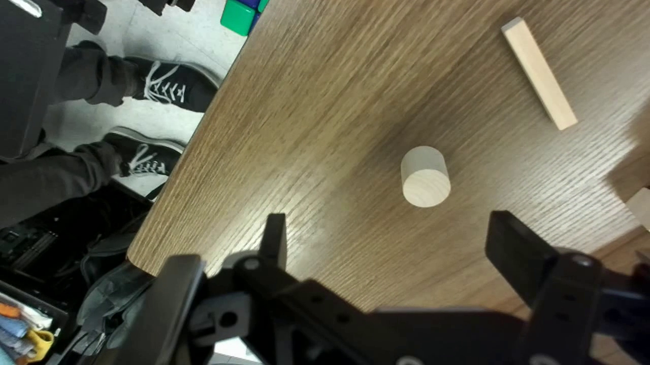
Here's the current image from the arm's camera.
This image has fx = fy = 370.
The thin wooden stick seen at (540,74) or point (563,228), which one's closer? thin wooden stick seen at (540,74)
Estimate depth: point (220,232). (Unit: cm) 32.1
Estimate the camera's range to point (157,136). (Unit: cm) 115.0
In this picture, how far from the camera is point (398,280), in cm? 32.1
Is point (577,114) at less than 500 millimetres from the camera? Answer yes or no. Yes
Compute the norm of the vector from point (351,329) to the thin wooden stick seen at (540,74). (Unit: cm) 18.8
